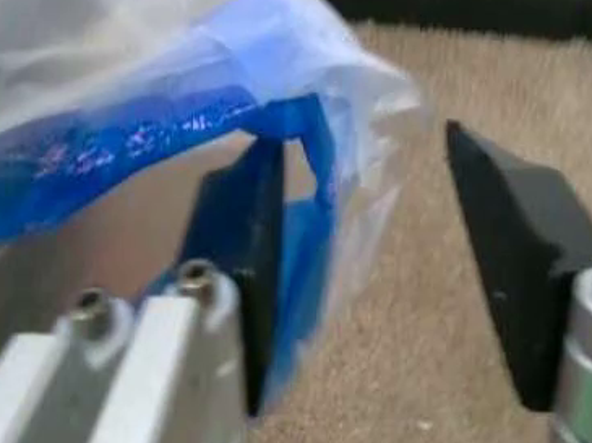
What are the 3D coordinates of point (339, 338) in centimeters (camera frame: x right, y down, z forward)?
(3.0, 5.9, 36.3)

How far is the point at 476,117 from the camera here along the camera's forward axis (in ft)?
1.529

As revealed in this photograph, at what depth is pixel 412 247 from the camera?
1.311 feet

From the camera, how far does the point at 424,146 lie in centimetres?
44.5

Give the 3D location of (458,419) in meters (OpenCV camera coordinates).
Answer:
(0.104, 0.095, 0.344)

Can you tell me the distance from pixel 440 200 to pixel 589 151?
6.10 inches

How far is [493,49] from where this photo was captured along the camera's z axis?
1.662 feet

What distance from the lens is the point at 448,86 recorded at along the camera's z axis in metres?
0.479

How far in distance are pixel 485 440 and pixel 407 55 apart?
27.0cm

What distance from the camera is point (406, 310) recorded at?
37.5 cm

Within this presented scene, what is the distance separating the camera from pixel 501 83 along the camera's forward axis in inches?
19.24

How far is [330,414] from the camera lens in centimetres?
33.9

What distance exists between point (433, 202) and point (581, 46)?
242 mm

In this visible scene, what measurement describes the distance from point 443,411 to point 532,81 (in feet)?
0.903

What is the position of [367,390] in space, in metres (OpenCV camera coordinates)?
(0.046, 0.081, 0.348)

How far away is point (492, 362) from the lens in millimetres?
363
